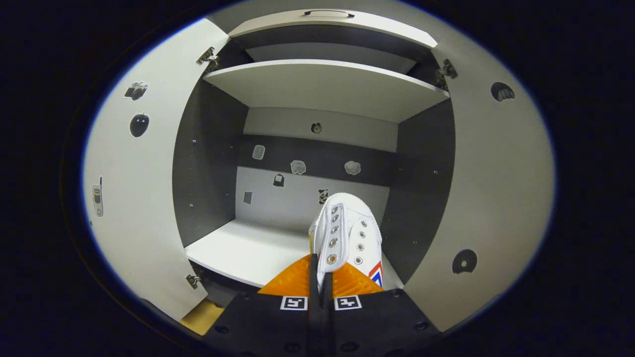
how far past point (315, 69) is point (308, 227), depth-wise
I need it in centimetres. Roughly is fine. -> 25 cm.
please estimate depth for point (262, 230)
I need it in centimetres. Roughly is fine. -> 44 cm.
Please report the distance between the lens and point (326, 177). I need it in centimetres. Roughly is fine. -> 45 cm.
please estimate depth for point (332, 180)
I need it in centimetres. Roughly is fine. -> 45 cm.
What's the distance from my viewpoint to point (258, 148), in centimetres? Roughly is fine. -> 44 cm.
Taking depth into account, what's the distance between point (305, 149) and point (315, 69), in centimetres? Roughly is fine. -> 26 cm.
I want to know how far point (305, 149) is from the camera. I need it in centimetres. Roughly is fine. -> 44 cm.
